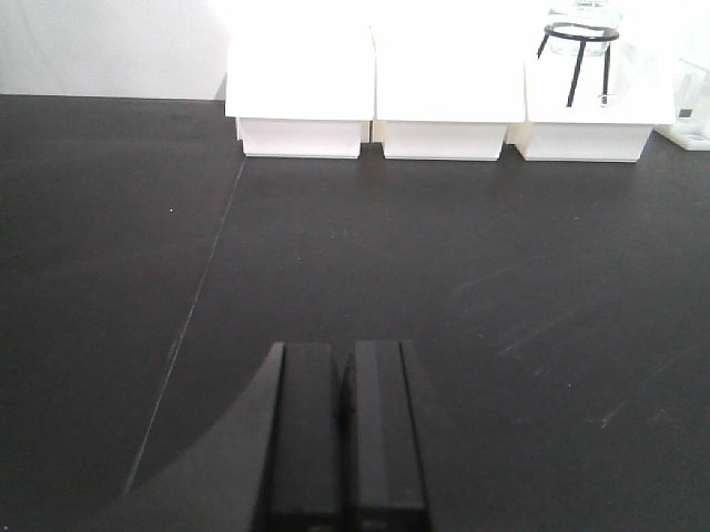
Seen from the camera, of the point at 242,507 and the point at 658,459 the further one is the point at 658,459.
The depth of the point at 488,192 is 22.2 inches.
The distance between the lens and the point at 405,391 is 3.7 inches.
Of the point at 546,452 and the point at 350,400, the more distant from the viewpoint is the point at 546,452.
